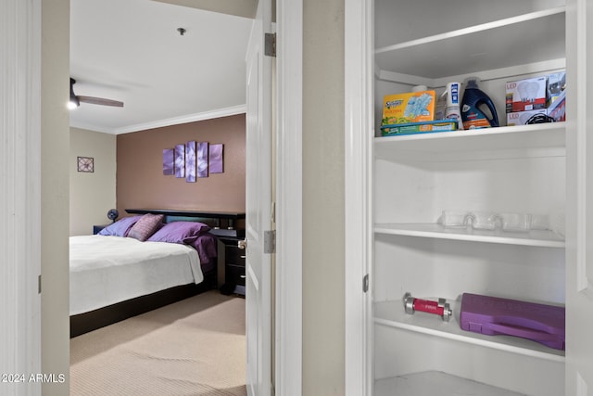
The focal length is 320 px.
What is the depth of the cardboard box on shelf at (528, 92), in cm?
115.6
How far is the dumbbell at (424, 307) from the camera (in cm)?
129.5
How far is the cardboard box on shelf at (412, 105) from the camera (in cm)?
121.3
